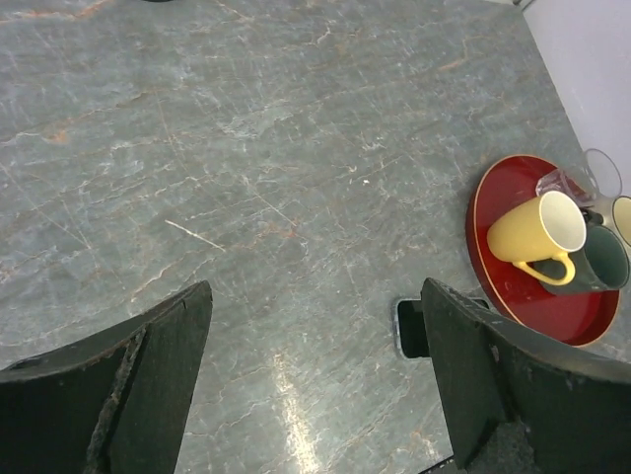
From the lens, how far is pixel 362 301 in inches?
18.24

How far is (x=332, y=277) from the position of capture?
0.458 meters

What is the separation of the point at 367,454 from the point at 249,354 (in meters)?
0.168

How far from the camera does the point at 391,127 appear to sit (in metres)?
0.562

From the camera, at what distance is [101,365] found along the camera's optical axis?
7.3 cm

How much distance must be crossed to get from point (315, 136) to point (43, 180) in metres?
0.305

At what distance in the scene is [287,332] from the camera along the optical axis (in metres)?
0.419

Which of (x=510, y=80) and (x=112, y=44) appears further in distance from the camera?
(x=510, y=80)

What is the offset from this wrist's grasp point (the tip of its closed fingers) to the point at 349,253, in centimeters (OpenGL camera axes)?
(3.6, 0.1, -32.7)

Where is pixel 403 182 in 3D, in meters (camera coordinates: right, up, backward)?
(0.115, 0.079, -0.541)

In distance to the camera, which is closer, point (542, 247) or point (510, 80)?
point (542, 247)

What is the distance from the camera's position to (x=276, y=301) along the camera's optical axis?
0.424 meters

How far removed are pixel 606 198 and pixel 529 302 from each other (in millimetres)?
200

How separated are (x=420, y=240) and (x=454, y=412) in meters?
0.422

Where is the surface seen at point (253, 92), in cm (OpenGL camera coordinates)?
(-8.6, 18.6, -49.0)

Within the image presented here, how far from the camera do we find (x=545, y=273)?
1.695 ft

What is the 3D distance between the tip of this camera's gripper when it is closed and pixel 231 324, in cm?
27.6

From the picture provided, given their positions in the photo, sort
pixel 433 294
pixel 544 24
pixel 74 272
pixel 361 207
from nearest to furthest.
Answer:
1. pixel 433 294
2. pixel 74 272
3. pixel 361 207
4. pixel 544 24

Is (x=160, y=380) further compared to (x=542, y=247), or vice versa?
(x=542, y=247)

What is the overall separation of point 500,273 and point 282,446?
37.9 cm

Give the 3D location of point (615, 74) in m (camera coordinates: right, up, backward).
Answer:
(0.536, 0.298, -0.696)

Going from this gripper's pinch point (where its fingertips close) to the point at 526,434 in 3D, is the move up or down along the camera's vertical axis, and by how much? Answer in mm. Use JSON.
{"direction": "down", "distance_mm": 19}

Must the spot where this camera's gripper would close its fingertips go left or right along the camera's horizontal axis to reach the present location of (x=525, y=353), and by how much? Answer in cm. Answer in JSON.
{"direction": "right", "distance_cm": 4.3}

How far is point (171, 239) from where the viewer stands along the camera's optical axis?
401 millimetres

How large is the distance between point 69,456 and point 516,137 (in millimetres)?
741

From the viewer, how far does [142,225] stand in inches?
15.52

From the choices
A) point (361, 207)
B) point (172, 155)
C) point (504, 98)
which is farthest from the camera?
point (504, 98)
